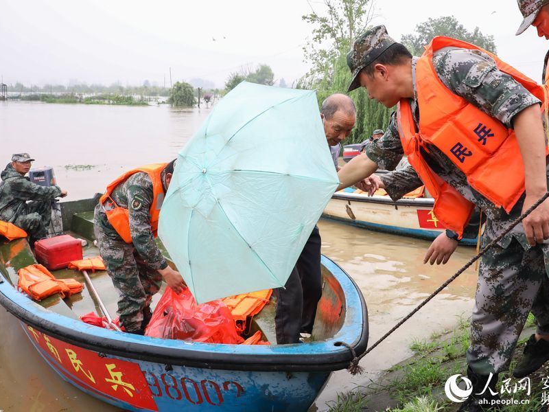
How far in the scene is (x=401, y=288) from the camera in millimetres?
5582

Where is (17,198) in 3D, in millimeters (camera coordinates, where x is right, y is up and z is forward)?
(-3400, 105, 6204)

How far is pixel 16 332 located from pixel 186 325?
2529 millimetres

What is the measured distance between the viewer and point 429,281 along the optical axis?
5.76 m

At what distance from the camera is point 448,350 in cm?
346

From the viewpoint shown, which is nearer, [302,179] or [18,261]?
[302,179]

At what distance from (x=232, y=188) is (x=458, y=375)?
1.75 m

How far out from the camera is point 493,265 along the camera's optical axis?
2.30 metres

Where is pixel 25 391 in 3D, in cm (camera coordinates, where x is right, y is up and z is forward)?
(-210, -155, 394)

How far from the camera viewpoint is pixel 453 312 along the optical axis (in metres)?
4.71

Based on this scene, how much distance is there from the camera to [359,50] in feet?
7.72

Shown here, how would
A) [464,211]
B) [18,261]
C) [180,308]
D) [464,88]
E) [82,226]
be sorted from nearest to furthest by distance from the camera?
[464,88] → [464,211] → [180,308] → [18,261] → [82,226]

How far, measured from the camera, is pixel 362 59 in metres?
2.34

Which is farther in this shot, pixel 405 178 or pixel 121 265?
pixel 121 265

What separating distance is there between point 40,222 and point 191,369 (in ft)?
14.1

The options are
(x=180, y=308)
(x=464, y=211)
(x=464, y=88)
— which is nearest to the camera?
(x=464, y=88)

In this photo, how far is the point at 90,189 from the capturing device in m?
12.3

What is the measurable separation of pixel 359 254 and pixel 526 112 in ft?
17.1

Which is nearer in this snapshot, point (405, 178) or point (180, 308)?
point (405, 178)

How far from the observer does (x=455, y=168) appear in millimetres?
2347

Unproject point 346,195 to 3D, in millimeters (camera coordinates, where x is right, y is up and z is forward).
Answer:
(1230, 183, 8107)

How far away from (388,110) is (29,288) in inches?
464

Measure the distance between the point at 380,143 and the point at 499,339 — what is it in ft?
3.93
